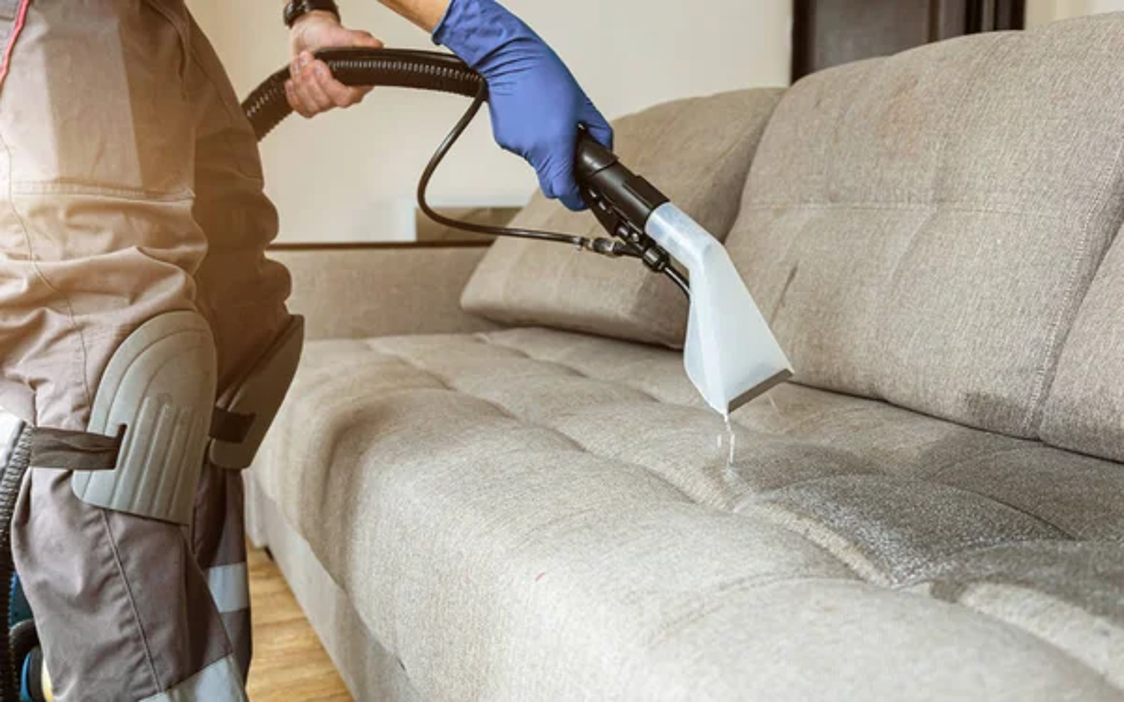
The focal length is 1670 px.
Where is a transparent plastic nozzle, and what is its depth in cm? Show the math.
Pixel: (720, 319)
Edge pixels: (669, 203), (752, 397)
Size in the image = sqrt((752 - 669)^2 + (397 - 203)^2) = 211 px
Actual size ≈ 20.0 cm
Distance = focal length * actual size / size in the image = 1670 * 20.0 / 211 = 158.3 cm
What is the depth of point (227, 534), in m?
1.87
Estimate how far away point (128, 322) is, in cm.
147.3
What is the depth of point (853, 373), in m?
1.90
